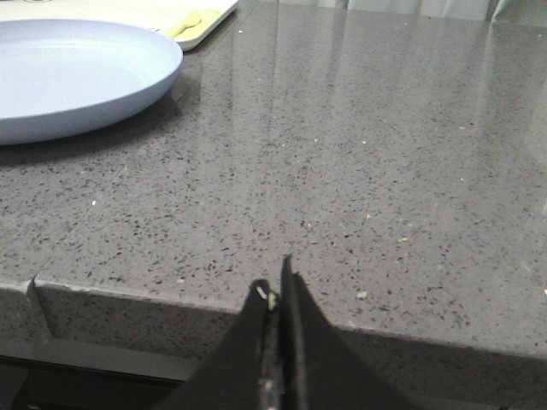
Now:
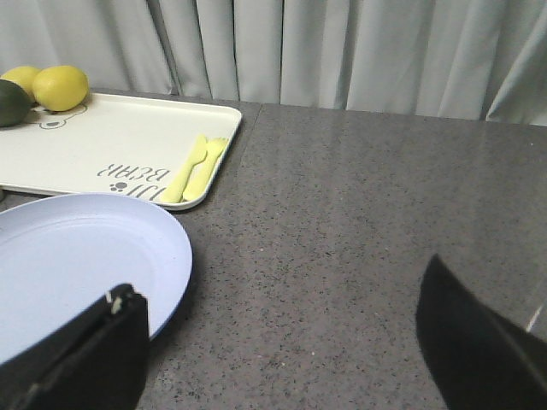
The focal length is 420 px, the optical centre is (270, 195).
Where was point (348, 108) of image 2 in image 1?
[349, 8]
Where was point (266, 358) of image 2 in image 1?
[264, 141]
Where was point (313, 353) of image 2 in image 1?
[315, 140]
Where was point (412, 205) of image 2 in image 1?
[419, 63]
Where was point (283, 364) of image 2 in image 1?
[283, 145]
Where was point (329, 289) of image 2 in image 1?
[333, 105]
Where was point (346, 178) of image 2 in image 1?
[349, 45]
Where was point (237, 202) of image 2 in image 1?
[232, 53]
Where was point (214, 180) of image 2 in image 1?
[209, 36]
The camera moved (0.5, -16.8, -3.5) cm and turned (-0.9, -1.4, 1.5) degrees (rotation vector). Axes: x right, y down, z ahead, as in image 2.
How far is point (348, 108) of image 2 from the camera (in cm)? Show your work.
Match in image 1: (349, 8)
Lens distortion: small
Without the rotation = (349, 8) rotated by (0.9, 1.4, -1.5) degrees = (355, -3)
Parallax in y = -3 - 108 = -111 px
Pixels from centre = -3 - 195 = -198 px
Depth = (focal length * move down - pixels from centre * move ahead) / parallax = (420 * (-16.8) - (-198) * (-3.5)) / (-111) = (-7056 - 693) / (-111) = -7749 / (-111) = 69.8 cm
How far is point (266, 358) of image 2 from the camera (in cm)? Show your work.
Match in image 1: (264, 141)
Lens distortion: small
Without the rotation = (264, 141) rotated by (0.9, 1.4, -1.5) degrees = (273, 134)
Parallax in y = 134 - 358 = -224 px
Pixels from centre = 134 - 195 = -61 px
Depth = (focal length * move down - pixels from centre * move ahead) / parallax = (420 * (-16.8) - (-61) * (-3.5)) / (-224) = (-7056 - 213.5) / (-224) = -7269.5 / (-224) = 32.5 cm
